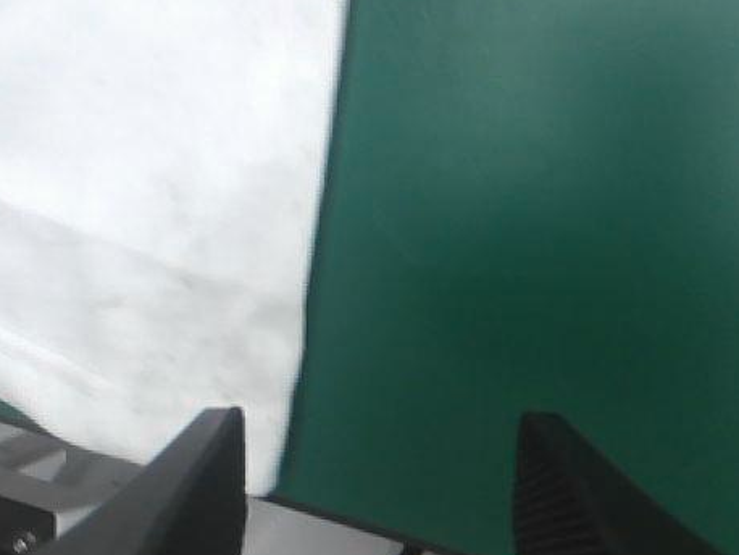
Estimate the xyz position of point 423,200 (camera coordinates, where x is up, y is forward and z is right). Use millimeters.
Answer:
(17, 176, 12)

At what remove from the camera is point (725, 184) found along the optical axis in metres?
0.16

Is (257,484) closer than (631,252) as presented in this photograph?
No

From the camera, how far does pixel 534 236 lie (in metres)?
0.17

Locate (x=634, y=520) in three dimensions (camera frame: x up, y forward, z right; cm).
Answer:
(-2.6, 8.8, 2.9)

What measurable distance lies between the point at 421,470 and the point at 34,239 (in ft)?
0.39

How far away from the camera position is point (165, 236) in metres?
0.20

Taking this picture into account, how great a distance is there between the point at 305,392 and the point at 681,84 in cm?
11.2

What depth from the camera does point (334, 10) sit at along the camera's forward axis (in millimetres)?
174

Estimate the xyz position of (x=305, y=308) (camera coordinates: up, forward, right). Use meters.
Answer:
(-0.008, 0.196, -0.016)

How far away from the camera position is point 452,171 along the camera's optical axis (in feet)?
0.56

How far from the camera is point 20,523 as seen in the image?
32.6 centimetres

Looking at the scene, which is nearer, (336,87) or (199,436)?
(199,436)

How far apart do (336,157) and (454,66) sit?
3.4 centimetres

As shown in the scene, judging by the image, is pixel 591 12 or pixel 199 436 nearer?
pixel 199 436

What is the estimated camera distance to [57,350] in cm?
22.2

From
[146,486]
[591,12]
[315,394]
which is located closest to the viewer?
[146,486]

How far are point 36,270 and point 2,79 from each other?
0.165 ft

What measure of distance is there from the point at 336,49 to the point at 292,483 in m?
0.11

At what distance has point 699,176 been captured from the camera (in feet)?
0.52

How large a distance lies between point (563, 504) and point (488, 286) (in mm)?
86

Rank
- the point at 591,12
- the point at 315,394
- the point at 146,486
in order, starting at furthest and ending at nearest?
the point at 315,394 → the point at 591,12 → the point at 146,486

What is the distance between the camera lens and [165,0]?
186mm
